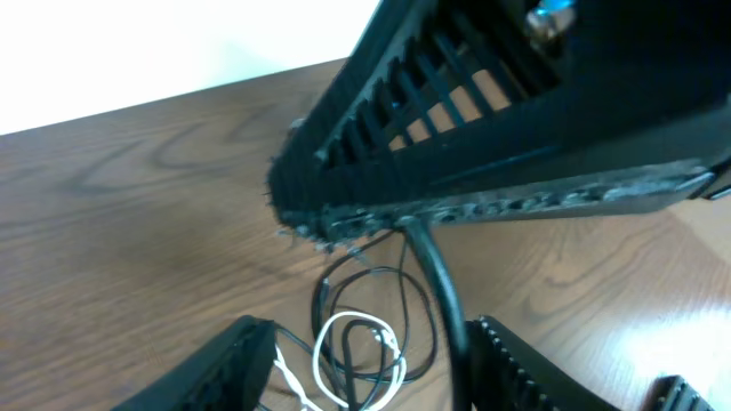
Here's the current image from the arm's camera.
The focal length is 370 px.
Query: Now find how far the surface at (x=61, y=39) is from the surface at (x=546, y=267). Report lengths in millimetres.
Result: Estimated: 697 mm.
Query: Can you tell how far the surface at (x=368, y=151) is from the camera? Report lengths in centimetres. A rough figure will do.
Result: 8 cm, roughly.
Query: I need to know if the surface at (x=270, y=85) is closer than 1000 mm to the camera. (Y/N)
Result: Y
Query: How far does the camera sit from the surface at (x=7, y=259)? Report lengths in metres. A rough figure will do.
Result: Somewhere near 0.37 m.
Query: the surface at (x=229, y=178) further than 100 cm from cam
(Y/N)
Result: N
